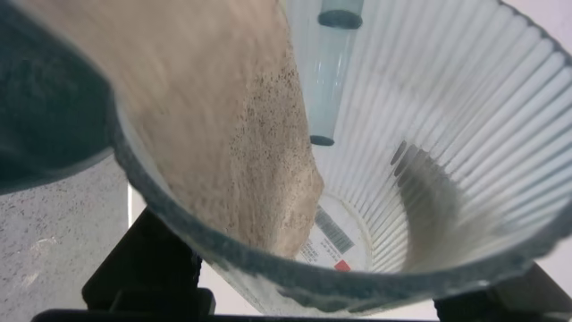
the spot at (30,150) or the spot at (67,292) farther away - The spot at (67,292)
camera depth of the spot at (138,265) - 7.0cm
camera range to the spot at (16,175) - 9.0cm
the spot at (40,99) z distance from camera - 11.6cm
shallower of the spot at (147,237) and the spot at (17,104) - The spot at (147,237)
